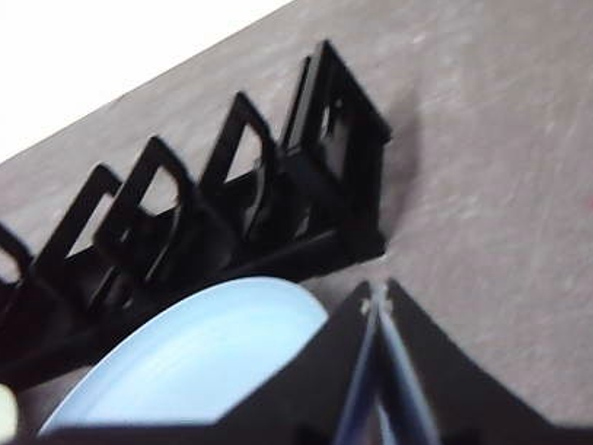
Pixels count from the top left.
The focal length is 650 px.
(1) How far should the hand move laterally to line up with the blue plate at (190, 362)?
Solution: About 3.9 inches to the left, I think.
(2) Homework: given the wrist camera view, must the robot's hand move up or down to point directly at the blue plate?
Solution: Needs to go down.
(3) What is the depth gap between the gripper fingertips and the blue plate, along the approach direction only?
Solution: 6.7 inches along the approach axis.
